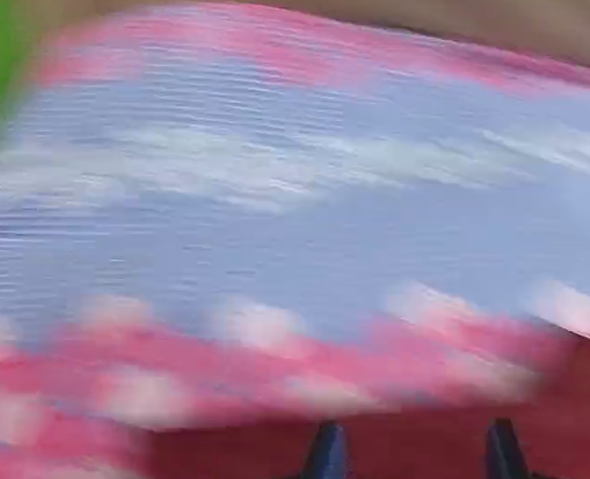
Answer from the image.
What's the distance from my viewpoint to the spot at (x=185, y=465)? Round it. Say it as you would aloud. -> twenty-four centimetres
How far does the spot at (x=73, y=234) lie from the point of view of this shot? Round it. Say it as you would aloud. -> thirty-eight centimetres
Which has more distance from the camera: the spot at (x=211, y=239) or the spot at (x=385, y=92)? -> the spot at (x=385, y=92)
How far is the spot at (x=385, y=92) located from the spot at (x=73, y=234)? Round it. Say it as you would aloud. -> twenty-seven centimetres
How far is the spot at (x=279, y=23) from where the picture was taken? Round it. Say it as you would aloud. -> forty-six centimetres
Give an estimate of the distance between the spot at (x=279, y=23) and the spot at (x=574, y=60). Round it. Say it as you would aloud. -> twenty-eight centimetres
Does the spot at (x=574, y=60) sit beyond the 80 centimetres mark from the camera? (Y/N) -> N
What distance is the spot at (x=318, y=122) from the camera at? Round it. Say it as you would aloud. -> forty-four centimetres
